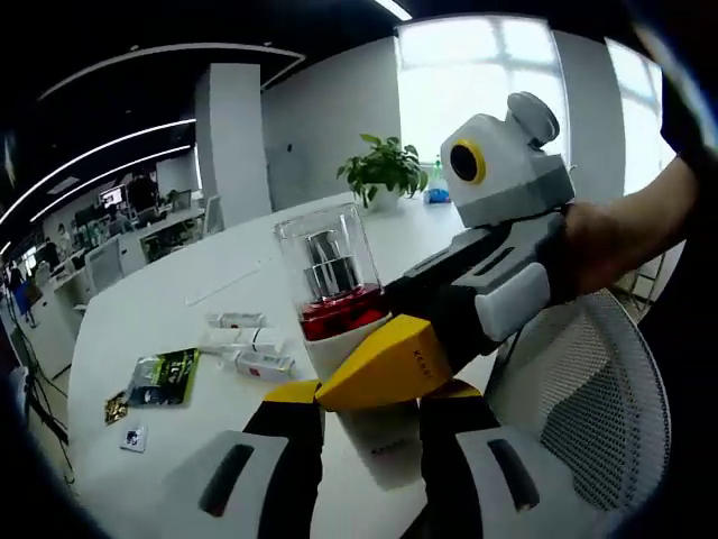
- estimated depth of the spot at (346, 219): 4 inches
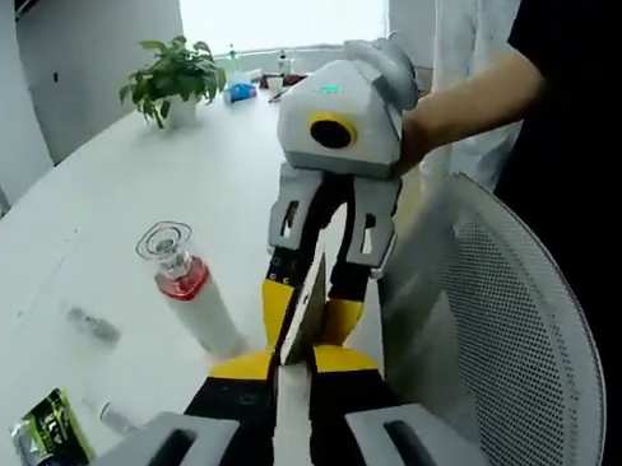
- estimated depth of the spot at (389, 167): 6 inches
